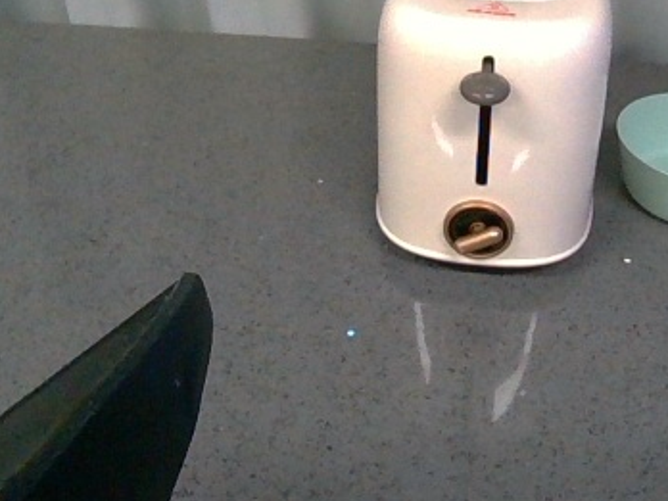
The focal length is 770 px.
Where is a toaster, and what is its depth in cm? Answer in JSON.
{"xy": [490, 75], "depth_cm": 36.5}
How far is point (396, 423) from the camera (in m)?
0.368
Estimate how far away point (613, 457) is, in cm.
35.3
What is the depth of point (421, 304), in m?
0.439
